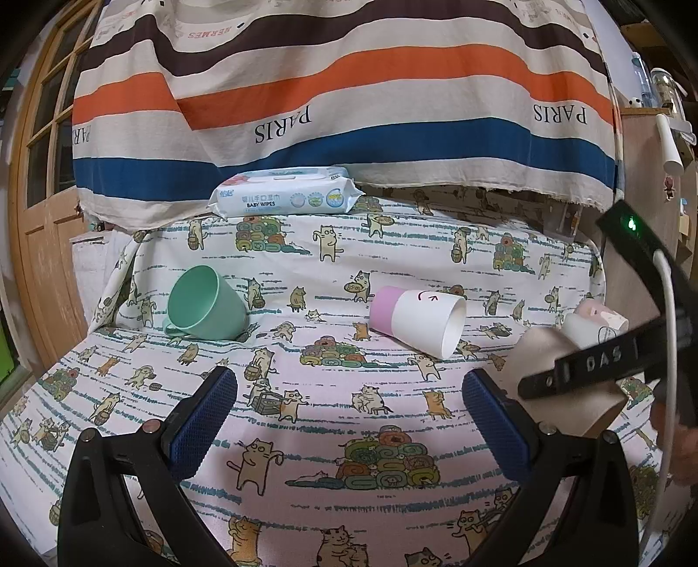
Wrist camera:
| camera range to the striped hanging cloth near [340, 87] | 34 centimeters |
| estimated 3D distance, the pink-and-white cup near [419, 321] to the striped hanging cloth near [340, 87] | 38 centimeters |
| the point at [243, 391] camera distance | 24 centimeters |
